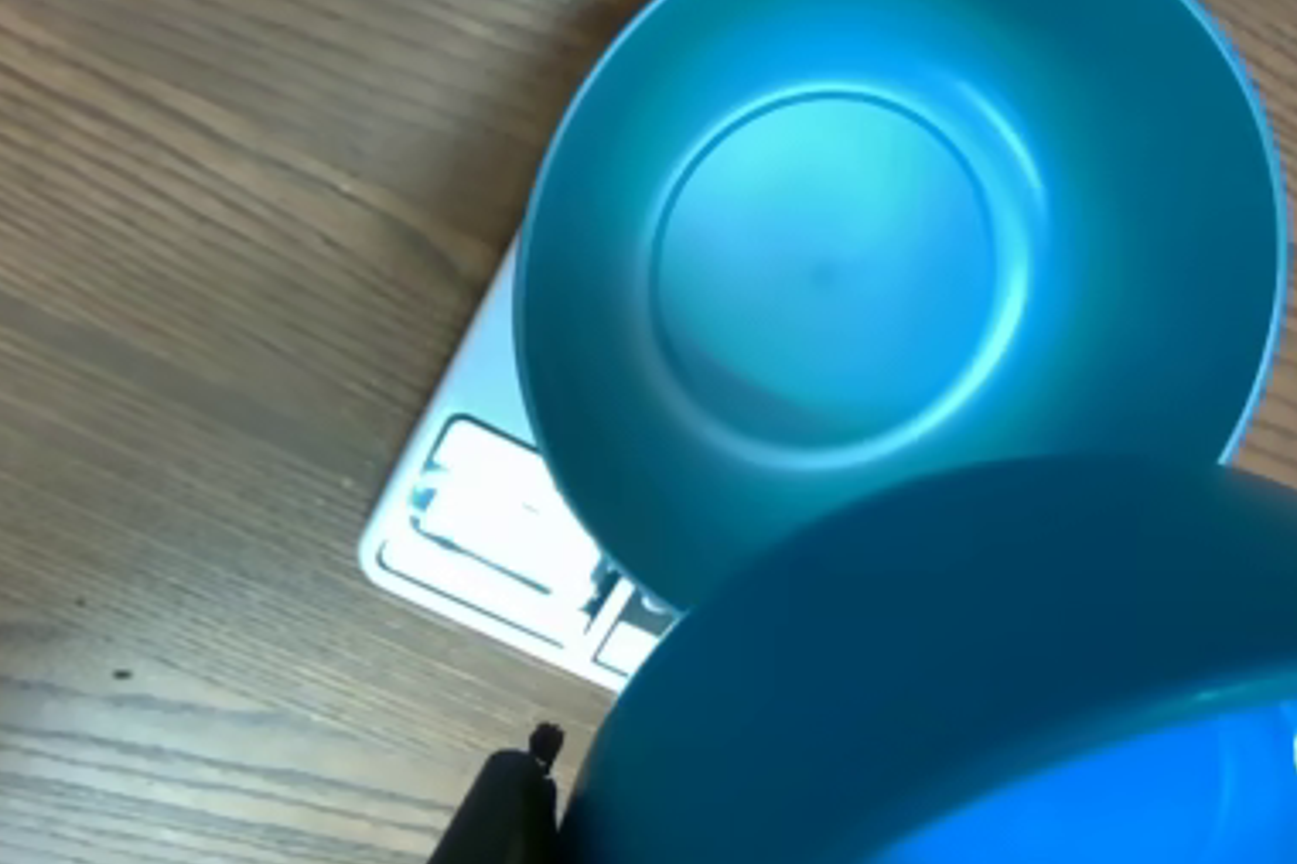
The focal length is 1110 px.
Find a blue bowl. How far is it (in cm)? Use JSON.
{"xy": [906, 230], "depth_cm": 29.3}
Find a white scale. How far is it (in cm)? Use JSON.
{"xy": [479, 551], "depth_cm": 32.9}
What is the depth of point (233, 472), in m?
0.33
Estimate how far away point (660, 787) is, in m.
0.08
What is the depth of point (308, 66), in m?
0.31
